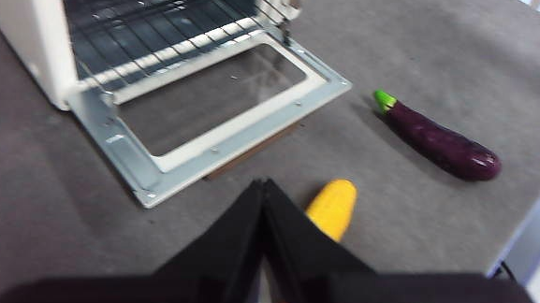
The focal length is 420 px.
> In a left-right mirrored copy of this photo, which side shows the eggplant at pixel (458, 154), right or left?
left
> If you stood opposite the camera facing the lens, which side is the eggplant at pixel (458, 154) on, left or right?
left
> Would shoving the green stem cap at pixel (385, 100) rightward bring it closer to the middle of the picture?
no
